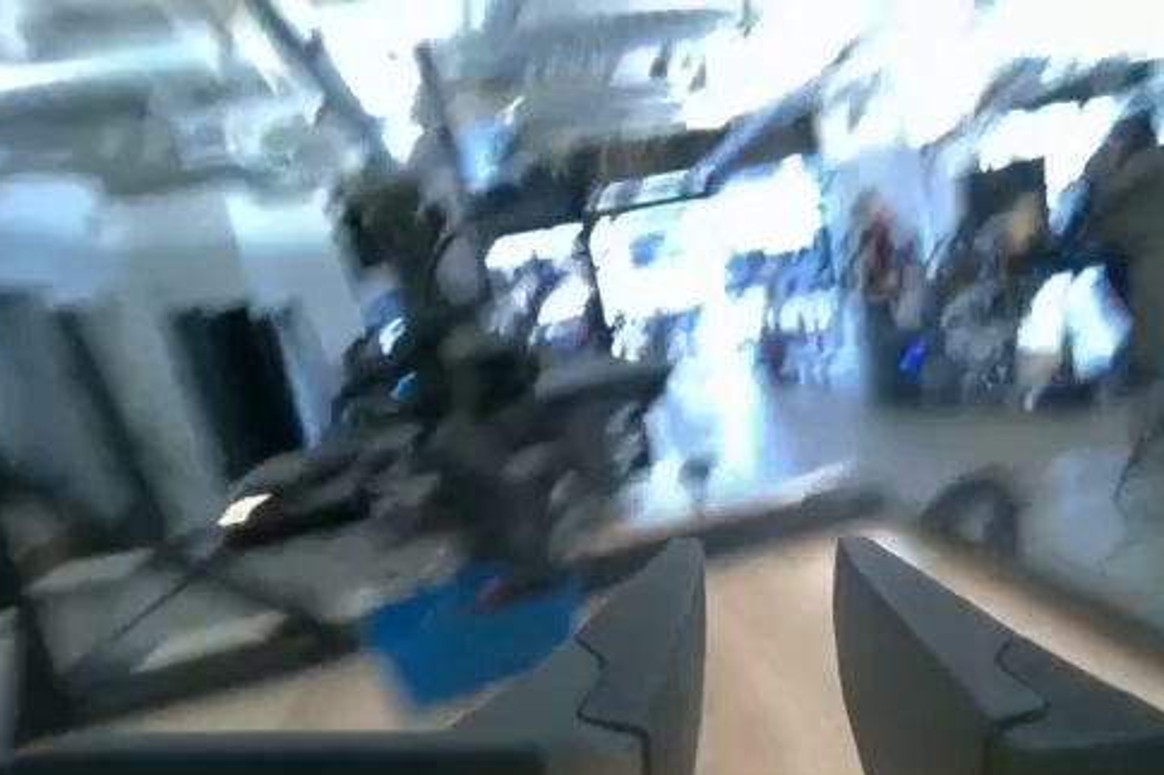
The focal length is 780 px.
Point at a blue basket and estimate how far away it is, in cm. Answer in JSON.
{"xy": [452, 644], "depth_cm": 53.7}
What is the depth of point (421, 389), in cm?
51.4
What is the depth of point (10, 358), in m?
4.18
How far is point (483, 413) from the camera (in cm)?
48.3
